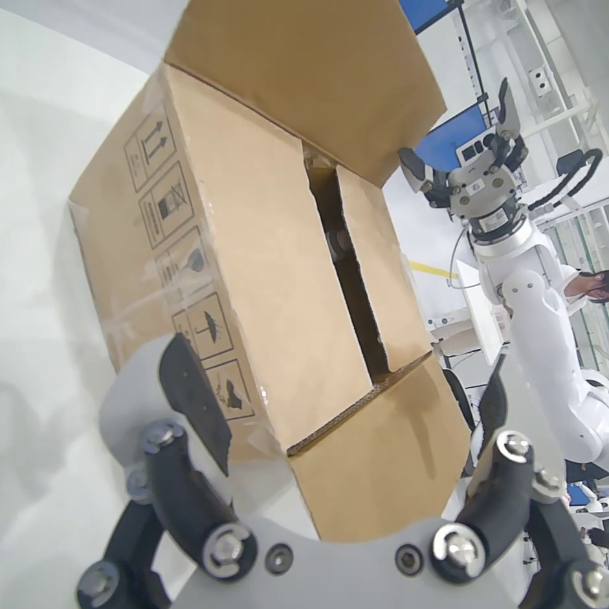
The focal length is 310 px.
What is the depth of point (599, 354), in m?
5.595
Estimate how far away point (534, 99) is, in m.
4.744
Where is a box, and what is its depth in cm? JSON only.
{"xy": [209, 207], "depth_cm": 17.0}
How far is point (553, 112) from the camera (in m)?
4.728
